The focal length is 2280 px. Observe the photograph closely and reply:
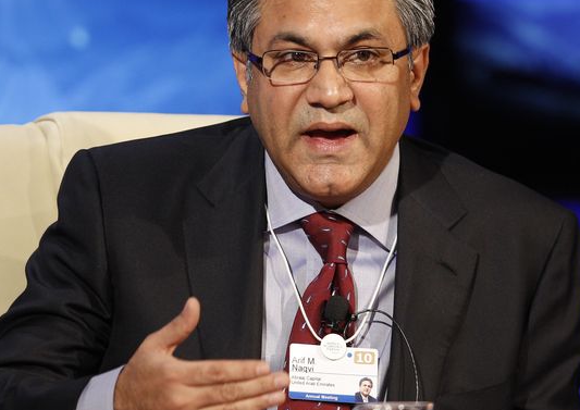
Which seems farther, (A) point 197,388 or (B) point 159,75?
(B) point 159,75

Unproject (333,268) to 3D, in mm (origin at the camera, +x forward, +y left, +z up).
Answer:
(4240, -81, -117)

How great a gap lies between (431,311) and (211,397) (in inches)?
47.7

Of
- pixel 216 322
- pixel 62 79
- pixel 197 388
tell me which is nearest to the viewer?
pixel 197 388

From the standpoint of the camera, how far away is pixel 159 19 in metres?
7.86

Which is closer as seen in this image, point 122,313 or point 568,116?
point 122,313

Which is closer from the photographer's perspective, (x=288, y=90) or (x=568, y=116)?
(x=288, y=90)

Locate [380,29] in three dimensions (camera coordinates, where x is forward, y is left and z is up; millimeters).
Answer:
(4340, -172, 333)

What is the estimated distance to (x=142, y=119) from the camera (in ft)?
16.3

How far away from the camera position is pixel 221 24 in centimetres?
786

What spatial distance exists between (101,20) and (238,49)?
3316mm

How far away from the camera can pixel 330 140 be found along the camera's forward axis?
4.28 m

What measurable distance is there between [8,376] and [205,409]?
846 mm

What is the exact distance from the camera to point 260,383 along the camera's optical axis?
3.09 m

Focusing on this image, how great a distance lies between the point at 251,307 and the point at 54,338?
0.37 m

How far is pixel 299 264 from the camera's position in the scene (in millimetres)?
4427

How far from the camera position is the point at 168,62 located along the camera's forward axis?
7.85m

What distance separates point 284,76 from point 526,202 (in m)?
0.68

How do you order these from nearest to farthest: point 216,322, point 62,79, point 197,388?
1. point 197,388
2. point 216,322
3. point 62,79

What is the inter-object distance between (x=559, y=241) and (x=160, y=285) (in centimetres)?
86

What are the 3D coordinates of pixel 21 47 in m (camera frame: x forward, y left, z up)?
(7.77, 0.92, 0.54)

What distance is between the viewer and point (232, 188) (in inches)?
180

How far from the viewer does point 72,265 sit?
14.1ft
